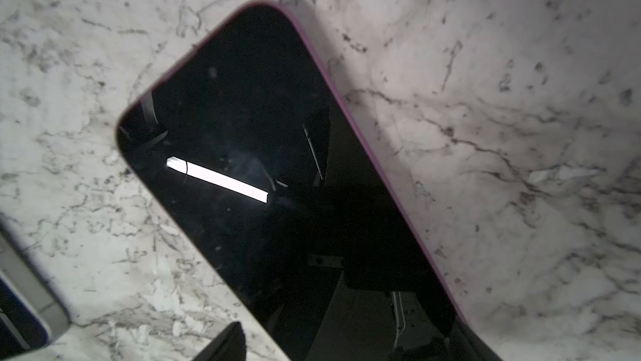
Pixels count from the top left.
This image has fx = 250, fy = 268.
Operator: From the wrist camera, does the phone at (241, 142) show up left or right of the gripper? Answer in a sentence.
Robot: Relative to the end effector, the phone at (241, 142) falls on the left.
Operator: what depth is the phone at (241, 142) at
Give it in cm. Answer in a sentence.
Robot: The phone at (241, 142) has a depth from the camera of 8.6 centimetres.
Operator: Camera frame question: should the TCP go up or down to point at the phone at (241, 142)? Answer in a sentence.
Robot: Per the wrist feed, pointing the jaws at the phone at (241, 142) needs a move up.
